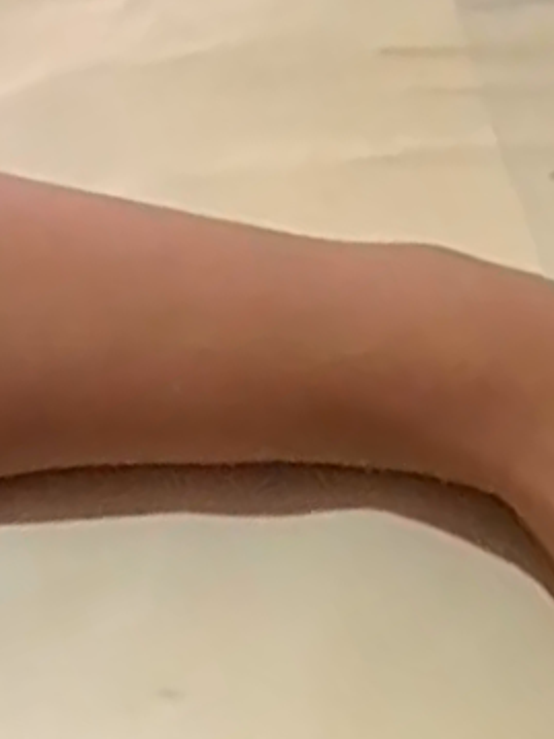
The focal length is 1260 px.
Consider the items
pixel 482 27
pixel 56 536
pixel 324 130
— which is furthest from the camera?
pixel 482 27

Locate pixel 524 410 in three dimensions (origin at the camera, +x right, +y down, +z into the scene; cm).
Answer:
(4.6, 0.7, 24.3)

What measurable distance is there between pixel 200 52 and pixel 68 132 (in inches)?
1.87

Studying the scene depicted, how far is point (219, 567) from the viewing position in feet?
0.870

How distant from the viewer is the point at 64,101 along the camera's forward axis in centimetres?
34.3

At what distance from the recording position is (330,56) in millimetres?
357

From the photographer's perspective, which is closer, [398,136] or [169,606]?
[169,606]

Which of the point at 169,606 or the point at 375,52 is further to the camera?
the point at 375,52

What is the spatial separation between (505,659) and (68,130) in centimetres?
17.8

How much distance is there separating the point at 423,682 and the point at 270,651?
0.098 ft

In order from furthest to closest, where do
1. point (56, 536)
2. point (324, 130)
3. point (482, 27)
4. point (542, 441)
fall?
1. point (482, 27)
2. point (324, 130)
3. point (56, 536)
4. point (542, 441)

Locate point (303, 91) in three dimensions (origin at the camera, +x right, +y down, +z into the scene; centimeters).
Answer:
(0.8, -7.8, 34.8)

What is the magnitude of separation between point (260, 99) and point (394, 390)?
128 millimetres

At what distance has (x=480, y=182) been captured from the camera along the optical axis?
340mm

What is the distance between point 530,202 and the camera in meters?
0.337

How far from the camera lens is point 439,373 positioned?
24.6 centimetres

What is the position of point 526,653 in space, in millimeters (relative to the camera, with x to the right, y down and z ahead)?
(48, 54, 254)

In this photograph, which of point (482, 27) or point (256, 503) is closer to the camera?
point (256, 503)

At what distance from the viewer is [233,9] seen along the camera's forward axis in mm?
366

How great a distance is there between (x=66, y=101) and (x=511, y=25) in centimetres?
13.6

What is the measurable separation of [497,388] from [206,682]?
3.14 inches

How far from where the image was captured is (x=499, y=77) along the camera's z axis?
361 millimetres

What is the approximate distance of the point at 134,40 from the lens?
357 mm
